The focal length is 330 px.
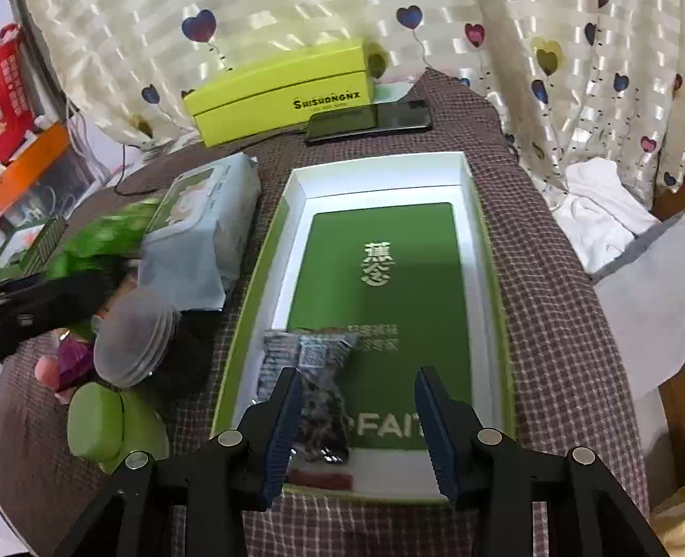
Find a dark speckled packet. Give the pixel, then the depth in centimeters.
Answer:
(315, 390), 16.4 centimeters

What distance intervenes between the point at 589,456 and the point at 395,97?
494 millimetres

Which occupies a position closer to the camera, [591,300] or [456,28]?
[591,300]

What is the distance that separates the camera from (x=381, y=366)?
0.184m

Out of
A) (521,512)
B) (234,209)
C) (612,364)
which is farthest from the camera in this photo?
(234,209)

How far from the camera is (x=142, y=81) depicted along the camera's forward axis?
1.507ft

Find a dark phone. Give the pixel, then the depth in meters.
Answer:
(366, 122), 0.376 meters

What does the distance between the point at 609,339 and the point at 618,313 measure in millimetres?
353

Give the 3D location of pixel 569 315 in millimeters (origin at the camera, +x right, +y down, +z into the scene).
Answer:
(146, 23, 171)

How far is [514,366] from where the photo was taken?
164 millimetres

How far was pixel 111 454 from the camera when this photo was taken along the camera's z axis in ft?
0.432

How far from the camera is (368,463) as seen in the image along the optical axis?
15.0 centimetres

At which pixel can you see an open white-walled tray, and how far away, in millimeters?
(298, 195), 278 millimeters

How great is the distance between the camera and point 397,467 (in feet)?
0.477

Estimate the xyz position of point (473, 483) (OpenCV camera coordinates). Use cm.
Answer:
(3.1, 4.9, 6.1)

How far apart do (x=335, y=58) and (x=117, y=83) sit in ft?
1.527

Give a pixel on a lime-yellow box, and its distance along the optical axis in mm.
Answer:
[283,90], 396 mm

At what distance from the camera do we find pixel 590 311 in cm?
16.9

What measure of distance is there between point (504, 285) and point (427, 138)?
0.725 ft

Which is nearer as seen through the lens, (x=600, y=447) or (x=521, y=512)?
(x=521, y=512)

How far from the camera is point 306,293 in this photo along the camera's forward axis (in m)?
0.231
